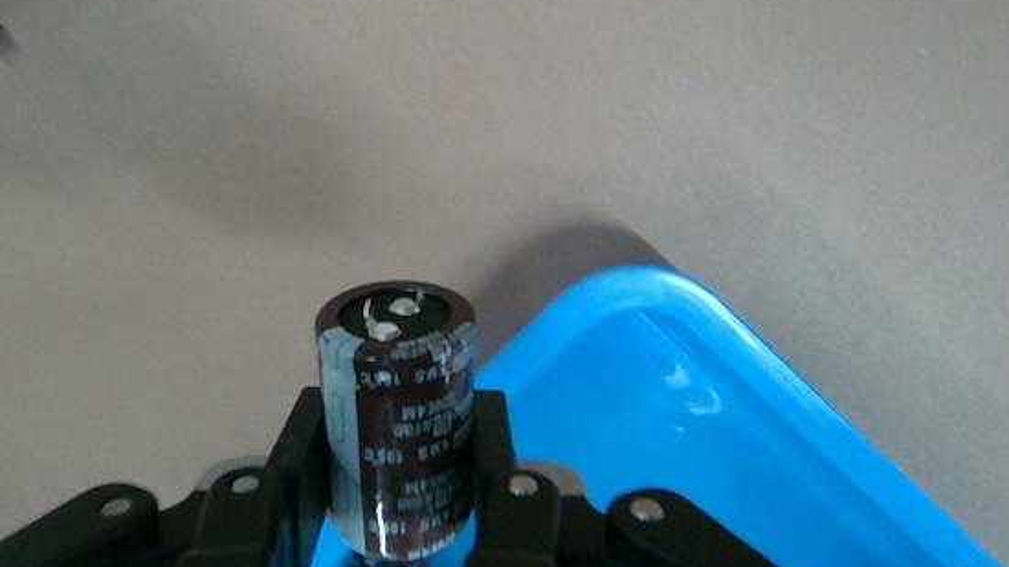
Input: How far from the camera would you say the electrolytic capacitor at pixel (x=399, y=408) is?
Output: That's 0.125 metres.
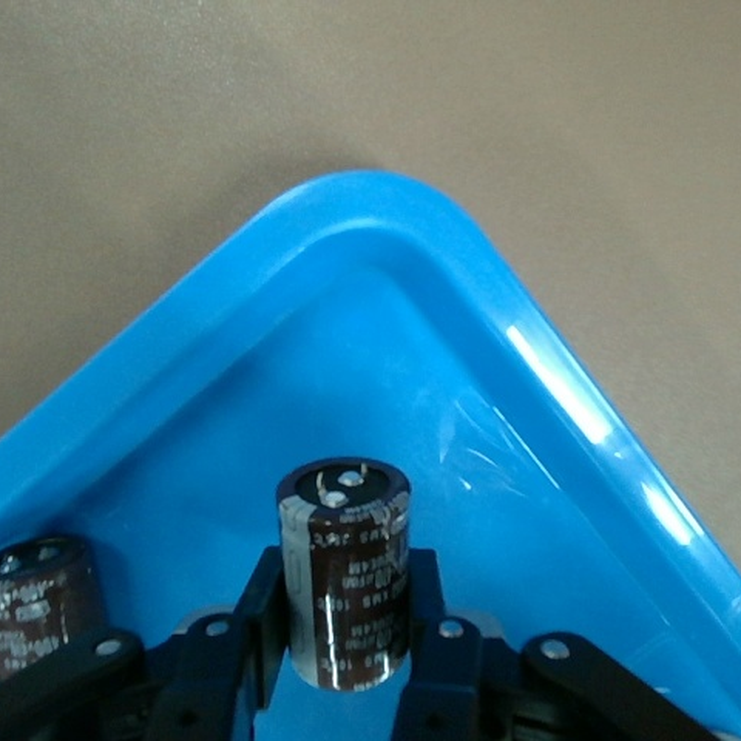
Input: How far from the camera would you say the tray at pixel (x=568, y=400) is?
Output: That's 0.153 metres.
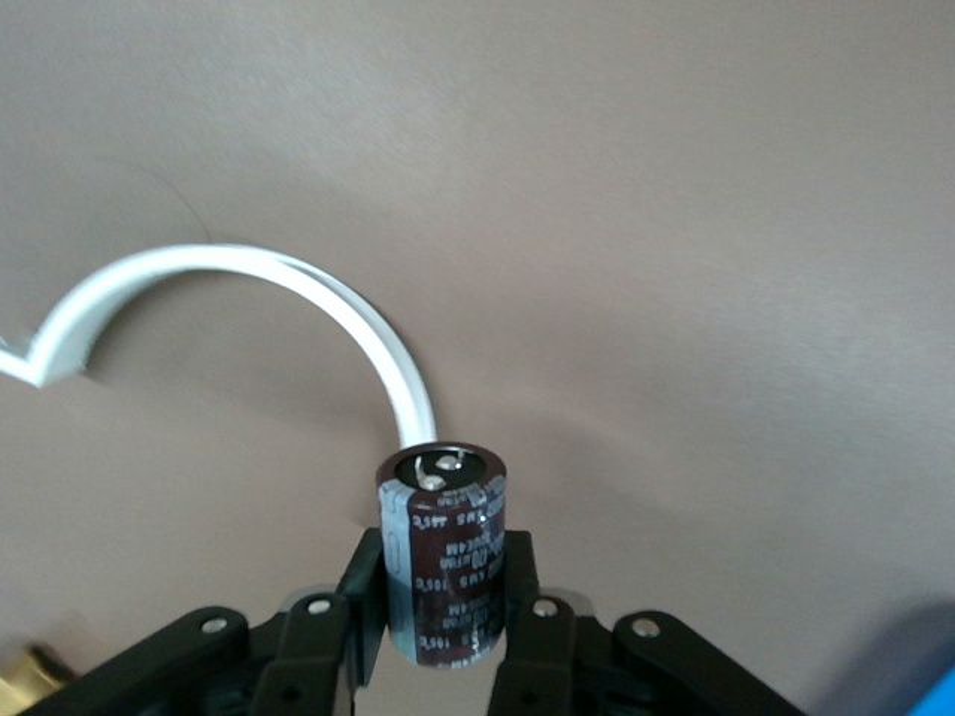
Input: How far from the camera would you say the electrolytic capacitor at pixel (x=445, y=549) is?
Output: That's 0.125 metres.
